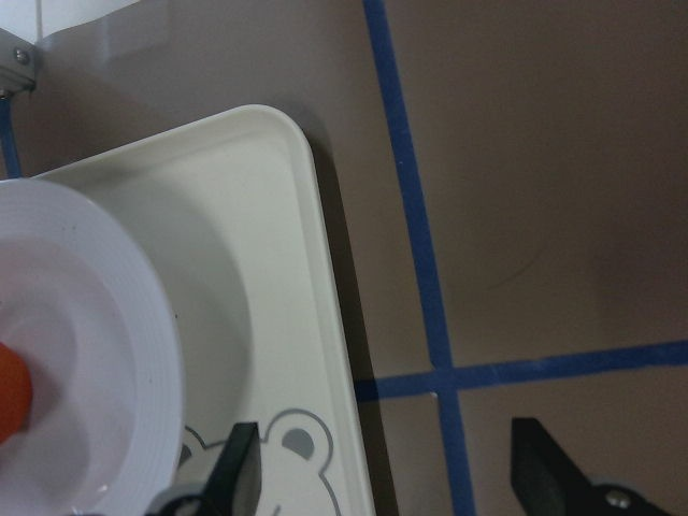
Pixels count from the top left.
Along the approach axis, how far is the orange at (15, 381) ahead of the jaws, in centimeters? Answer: The fingertips would come level with the orange at (15, 381) after a forward move of 12.3 centimeters.
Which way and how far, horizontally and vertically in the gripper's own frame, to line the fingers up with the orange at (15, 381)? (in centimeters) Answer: To center the orange at (15, 381) on the tool axis, the gripper moves 20.2 centimeters to the left and 2.3 centimeters down.
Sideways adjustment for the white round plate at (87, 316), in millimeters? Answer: The arm's lateral step to align the jaws with the white round plate at (87, 316) is 155 millimeters to the left.
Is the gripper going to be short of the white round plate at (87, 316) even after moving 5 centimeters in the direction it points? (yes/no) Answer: yes
